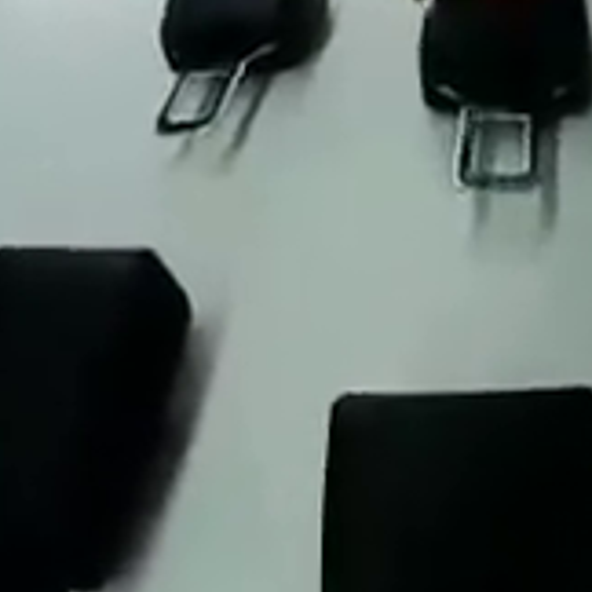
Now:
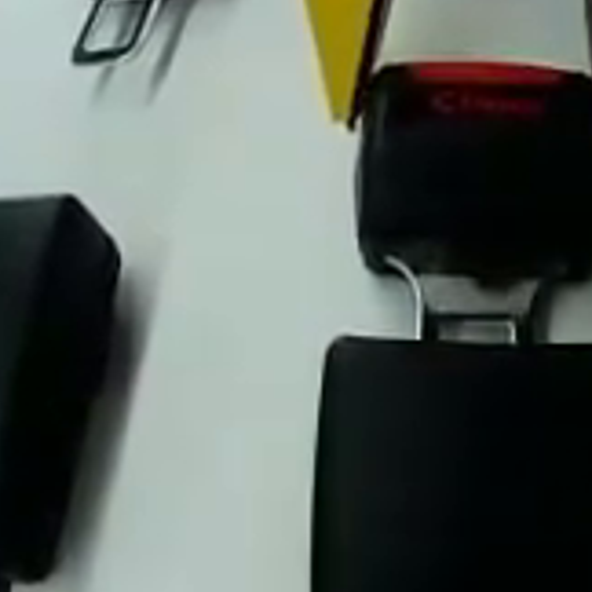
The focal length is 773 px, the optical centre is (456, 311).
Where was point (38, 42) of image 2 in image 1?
[123, 110]
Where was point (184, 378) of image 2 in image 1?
[243, 417]
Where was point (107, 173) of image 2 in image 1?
[184, 232]
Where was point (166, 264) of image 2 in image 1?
[232, 315]
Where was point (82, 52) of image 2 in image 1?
[165, 123]
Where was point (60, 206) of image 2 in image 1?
[138, 258]
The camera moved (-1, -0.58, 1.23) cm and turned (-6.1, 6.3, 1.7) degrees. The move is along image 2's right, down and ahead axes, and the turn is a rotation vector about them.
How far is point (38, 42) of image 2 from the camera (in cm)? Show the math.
Same point in image 1: (123, 110)
Lens distortion: too large to triangulate
Depth by eye ~ 20.4 cm
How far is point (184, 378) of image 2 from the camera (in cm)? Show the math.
Same point in image 1: (243, 417)
Lens distortion: too large to triangulate
Depth by eye ~ 15.2 cm
